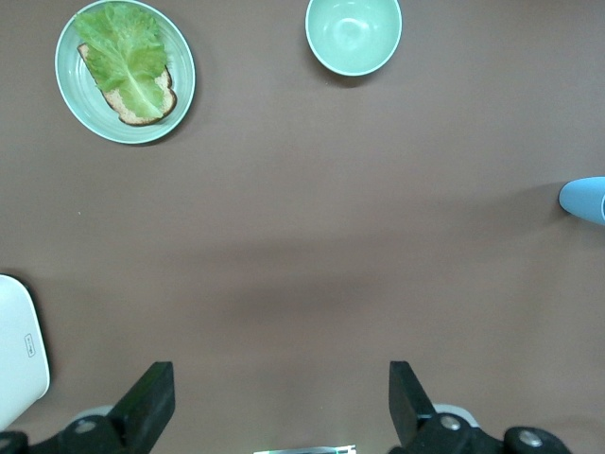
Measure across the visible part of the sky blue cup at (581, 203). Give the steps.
True size ≈ 6.4 cm
Edge pixels: (581, 179), (581, 218)
Size in the image = 218 - 179 = 39 px
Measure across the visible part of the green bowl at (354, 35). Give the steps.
True size ≈ 13.0 cm
Edge pixels: (307, 37), (399, 37)
Size in the image = 399 - 307 = 92 px
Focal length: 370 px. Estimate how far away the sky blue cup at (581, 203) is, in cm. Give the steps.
Distance = focal length × true size / size in the image = 370 × 6.4 / 39 = 60.7 cm
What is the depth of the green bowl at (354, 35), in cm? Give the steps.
Distance = focal length × true size / size in the image = 370 × 13.0 / 92 = 52.3 cm
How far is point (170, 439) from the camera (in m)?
0.681
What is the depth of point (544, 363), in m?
0.682
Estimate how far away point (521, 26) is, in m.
0.563
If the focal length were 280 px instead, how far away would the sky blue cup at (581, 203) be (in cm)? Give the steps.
Distance = focal length × true size / size in the image = 280 × 6.4 / 39 = 45.9 cm
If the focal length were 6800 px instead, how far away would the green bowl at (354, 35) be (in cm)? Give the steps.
Distance = focal length × true size / size in the image = 6800 × 13.0 / 92 = 960.9 cm
